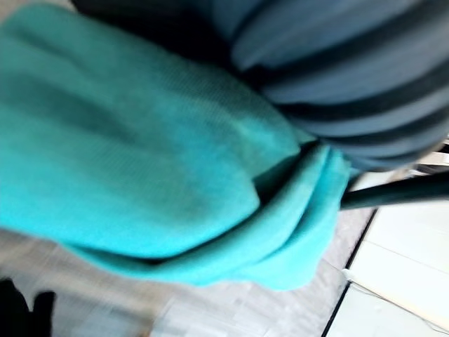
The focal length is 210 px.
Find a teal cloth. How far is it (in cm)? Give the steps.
Pixel: (144, 161)
Edges: (112, 270), (193, 61)
Size in the image = √((193 - 112)² + (270 - 61)²) = 224 px
Physical size ≈ 6.9 cm
Depth = focal length × physical size / size in the image = 210 × 6.9 / 224 = 6.5 cm
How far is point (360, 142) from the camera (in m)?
0.076
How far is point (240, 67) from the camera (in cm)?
6.7
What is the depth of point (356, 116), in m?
0.065
